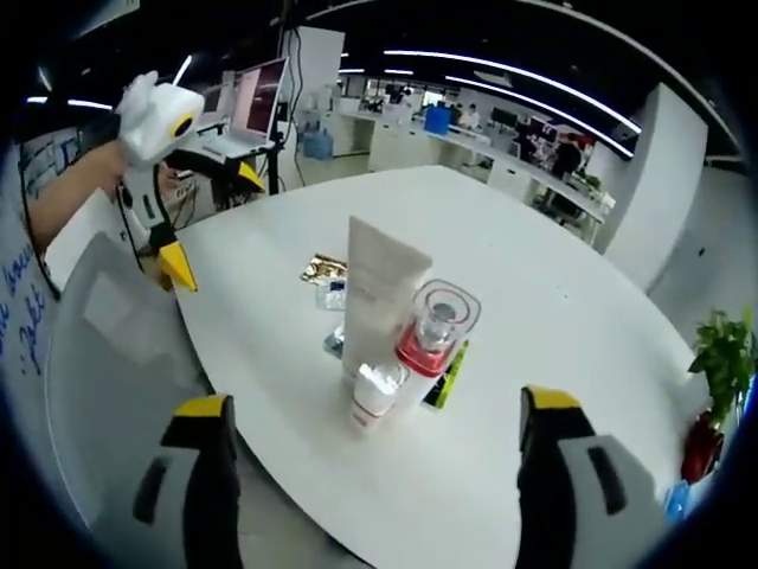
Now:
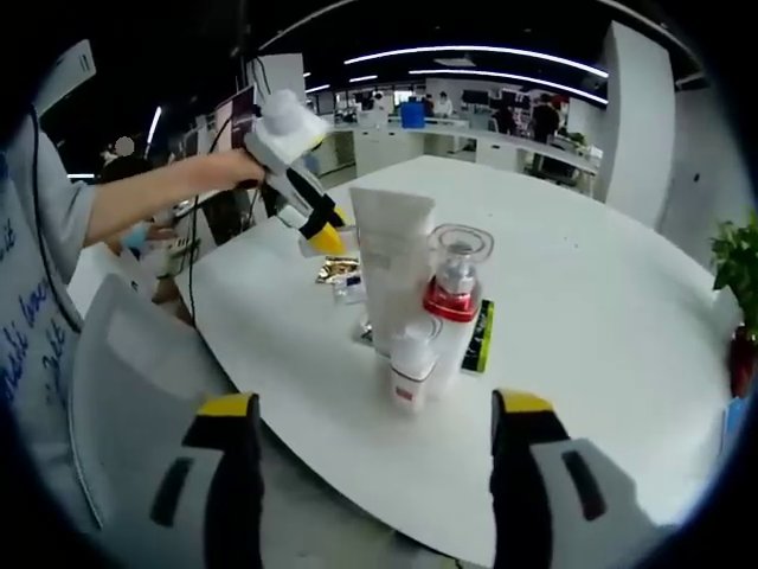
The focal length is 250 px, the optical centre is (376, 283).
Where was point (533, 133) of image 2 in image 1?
[551, 166]
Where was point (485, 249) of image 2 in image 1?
[468, 320]
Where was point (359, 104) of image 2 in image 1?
[388, 96]
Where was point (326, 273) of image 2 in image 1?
[312, 271]
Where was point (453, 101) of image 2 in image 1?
[480, 115]
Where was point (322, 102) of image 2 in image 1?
[352, 85]
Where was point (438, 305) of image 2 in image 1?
[409, 356]
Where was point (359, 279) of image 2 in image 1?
[343, 287]
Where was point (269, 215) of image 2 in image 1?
[271, 192]
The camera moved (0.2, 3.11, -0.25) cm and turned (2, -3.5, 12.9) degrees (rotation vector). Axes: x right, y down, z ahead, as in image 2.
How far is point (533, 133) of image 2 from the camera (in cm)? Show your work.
In image 1: (551, 166)
Lens distortion: too large to triangulate
Depth ≈ 254.9 cm
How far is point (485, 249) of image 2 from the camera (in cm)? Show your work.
In image 1: (468, 320)
Lens distortion: too large to triangulate
Depth ≈ 12.9 cm
